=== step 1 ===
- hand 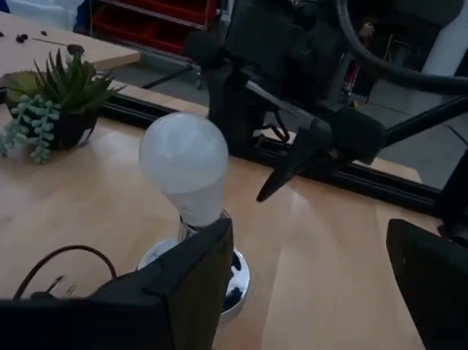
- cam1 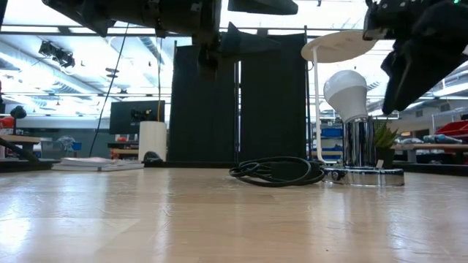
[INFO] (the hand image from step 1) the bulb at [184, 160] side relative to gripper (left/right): left
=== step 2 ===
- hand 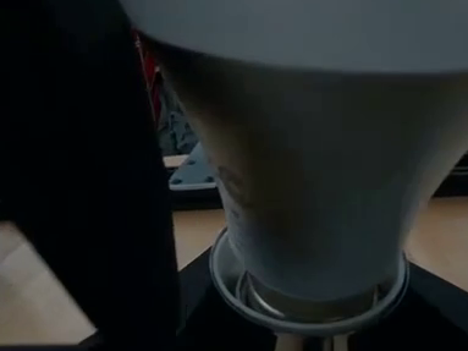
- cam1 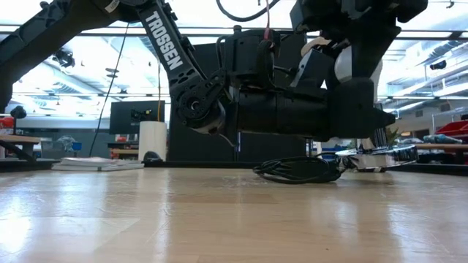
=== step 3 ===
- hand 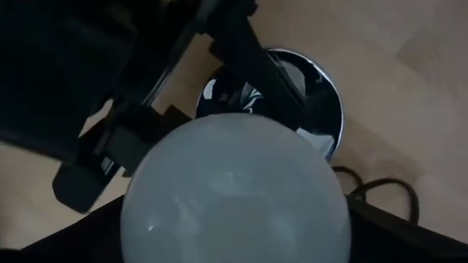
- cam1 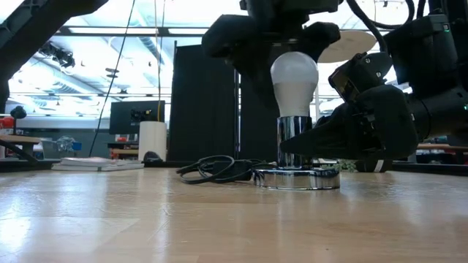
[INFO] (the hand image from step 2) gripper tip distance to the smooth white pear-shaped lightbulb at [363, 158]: 66 millimeters
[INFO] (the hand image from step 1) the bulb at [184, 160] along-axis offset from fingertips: 94 millimeters
